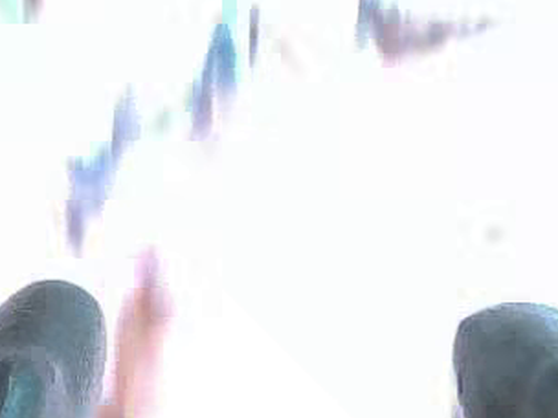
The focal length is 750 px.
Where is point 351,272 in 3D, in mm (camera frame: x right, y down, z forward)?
(28, 26, 302)

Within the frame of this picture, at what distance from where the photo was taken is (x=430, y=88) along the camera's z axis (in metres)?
0.415

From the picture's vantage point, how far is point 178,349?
26.4cm

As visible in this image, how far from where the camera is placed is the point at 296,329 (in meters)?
0.276

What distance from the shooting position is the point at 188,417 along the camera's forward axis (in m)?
0.249

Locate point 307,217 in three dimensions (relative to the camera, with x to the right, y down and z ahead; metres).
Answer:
(0.010, 0.004, 0.309)

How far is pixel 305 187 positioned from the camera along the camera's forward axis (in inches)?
12.54

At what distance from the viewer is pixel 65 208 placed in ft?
0.970

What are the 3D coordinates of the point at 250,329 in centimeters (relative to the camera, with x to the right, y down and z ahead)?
(-1.2, 4.5, 27.1)

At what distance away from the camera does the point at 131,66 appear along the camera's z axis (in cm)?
34.3

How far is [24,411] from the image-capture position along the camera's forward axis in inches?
2.56

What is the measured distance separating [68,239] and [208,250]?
56mm

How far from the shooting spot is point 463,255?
1.110ft
